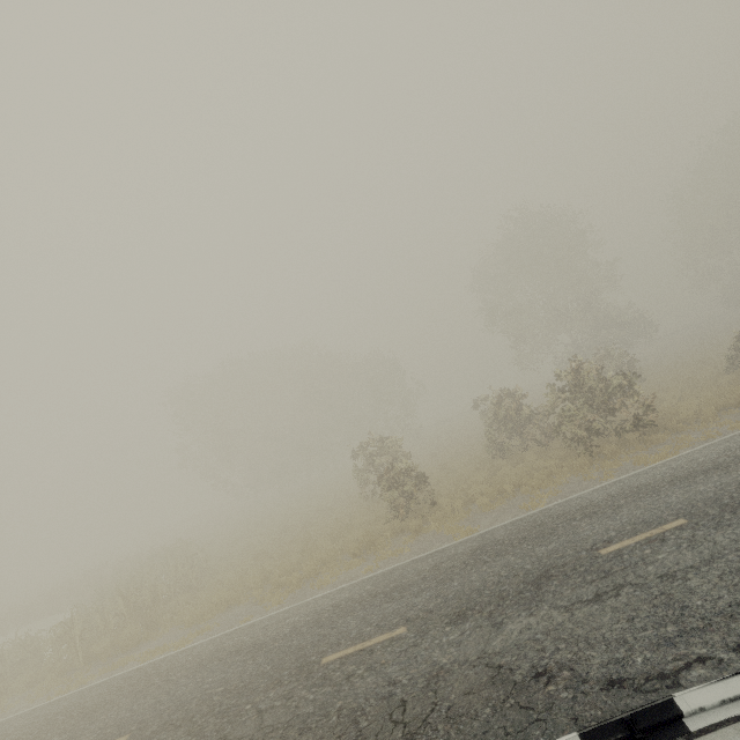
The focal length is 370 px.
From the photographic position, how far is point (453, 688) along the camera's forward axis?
17.7 feet

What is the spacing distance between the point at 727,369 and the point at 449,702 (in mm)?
20710

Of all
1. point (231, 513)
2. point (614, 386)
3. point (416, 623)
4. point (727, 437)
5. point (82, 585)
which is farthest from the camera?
point (231, 513)

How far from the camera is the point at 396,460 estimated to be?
19.8 m

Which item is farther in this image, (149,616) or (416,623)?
(149,616)

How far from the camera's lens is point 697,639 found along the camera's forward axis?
468 cm

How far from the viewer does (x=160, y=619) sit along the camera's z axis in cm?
1418

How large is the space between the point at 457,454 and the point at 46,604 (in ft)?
103

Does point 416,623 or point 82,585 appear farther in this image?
point 82,585

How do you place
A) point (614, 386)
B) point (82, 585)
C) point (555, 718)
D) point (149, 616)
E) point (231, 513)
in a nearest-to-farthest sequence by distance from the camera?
point (555, 718) < point (614, 386) < point (149, 616) < point (82, 585) < point (231, 513)

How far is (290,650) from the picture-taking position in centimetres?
814

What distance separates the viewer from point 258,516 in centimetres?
3388

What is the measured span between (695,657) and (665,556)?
7.41ft

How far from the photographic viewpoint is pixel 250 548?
810 inches

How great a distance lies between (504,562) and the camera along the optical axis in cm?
831

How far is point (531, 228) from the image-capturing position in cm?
3272

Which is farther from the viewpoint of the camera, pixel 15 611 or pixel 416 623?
pixel 15 611

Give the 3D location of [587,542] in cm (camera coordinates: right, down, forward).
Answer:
(458, 363, 777)
